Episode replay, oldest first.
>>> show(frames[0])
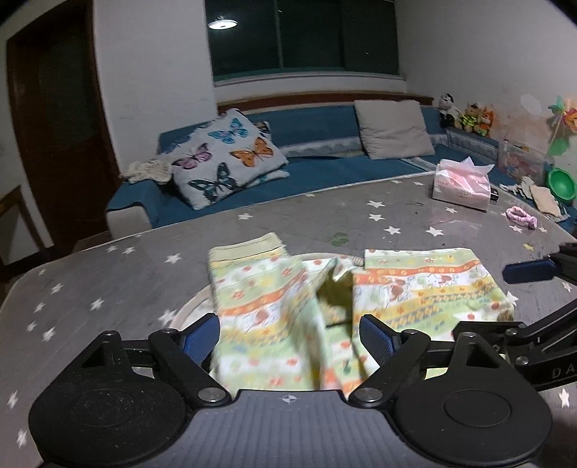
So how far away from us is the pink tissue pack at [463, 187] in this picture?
16.8 inches

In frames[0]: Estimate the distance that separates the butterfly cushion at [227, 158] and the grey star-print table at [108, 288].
45.5 inches

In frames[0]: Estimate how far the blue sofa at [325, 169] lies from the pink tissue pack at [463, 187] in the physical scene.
48.1 inches

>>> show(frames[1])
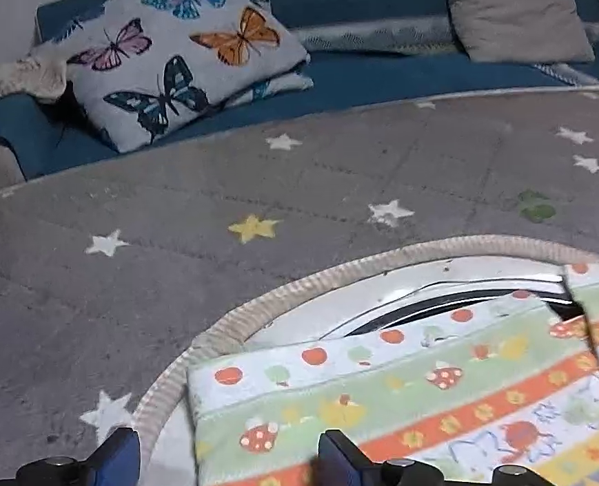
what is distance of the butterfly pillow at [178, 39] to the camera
48.8 inches

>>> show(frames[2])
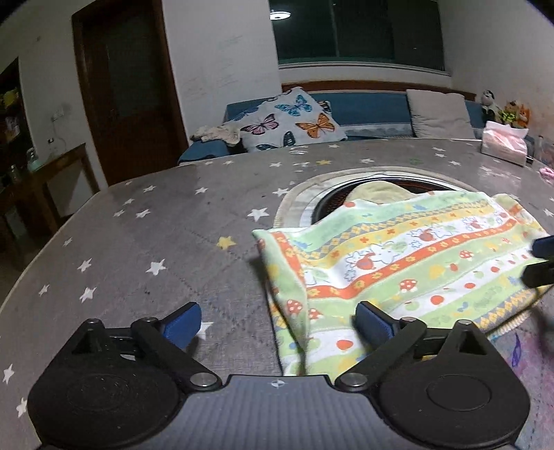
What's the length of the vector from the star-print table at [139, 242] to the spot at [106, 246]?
2.4 inches

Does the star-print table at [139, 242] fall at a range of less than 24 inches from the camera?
Yep

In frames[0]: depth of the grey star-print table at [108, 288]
13.1 inches

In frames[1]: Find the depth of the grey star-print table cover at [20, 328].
8.8 inches

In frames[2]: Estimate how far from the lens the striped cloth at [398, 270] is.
6.9 inches

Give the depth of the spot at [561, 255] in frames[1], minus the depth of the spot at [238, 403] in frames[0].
7.5 inches

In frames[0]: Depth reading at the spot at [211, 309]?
11.6 inches

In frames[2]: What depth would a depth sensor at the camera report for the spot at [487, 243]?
7.1 inches

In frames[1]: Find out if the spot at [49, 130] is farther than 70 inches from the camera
Nope

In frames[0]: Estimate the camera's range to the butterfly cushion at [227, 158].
52.9 inches

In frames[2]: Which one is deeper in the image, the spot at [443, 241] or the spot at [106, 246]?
The spot at [106, 246]

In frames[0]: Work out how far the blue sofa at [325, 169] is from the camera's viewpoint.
62.2 inches

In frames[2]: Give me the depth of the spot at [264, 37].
56.7 inches

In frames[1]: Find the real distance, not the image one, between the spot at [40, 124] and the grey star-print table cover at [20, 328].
39.7 inches

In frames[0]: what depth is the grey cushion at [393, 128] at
67.3 inches

